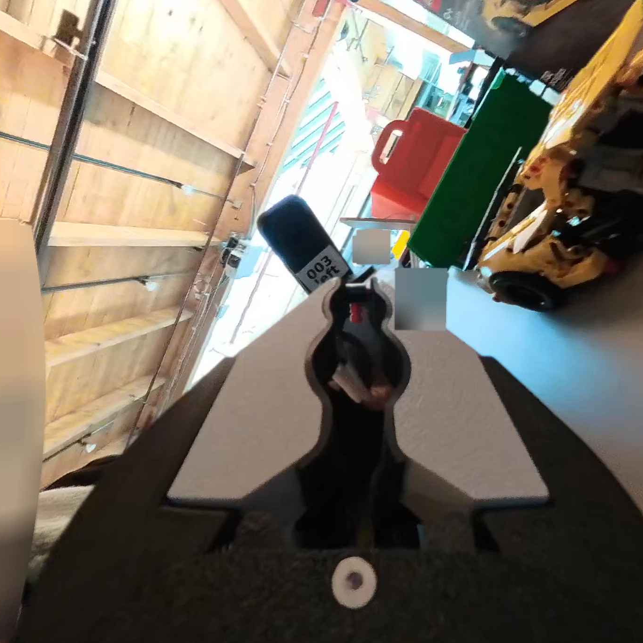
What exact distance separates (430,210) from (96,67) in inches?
112.71

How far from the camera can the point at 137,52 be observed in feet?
10.66

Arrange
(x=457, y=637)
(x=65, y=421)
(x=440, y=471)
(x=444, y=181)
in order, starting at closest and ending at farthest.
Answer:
(x=457, y=637) → (x=440, y=471) → (x=444, y=181) → (x=65, y=421)

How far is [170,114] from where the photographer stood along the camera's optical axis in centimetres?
349.2

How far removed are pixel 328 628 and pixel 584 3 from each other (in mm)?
578

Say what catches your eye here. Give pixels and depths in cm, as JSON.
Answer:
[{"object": "green panel", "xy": [481, 174], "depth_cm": 54.1}, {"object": "red container", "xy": [418, 159], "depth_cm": 109.4}]

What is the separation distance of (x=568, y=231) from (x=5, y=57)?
3409 millimetres

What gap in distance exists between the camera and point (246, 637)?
46 mm

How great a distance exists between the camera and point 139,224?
14.239 ft

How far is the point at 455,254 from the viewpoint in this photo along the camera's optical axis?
0.57 metres

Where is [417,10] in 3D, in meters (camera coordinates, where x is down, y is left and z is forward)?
(-4.097, -1.293, 4.858)

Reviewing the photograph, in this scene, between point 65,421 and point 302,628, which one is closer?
point 302,628

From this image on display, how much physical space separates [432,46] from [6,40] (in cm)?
438.7

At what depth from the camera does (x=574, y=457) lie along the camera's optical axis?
2.56 inches

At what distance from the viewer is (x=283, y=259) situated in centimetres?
31.6

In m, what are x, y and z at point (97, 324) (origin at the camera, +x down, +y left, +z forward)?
(0.036, 2.497, 4.612)

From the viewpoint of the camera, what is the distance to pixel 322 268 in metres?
0.33

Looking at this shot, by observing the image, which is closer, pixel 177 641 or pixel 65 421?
pixel 177 641
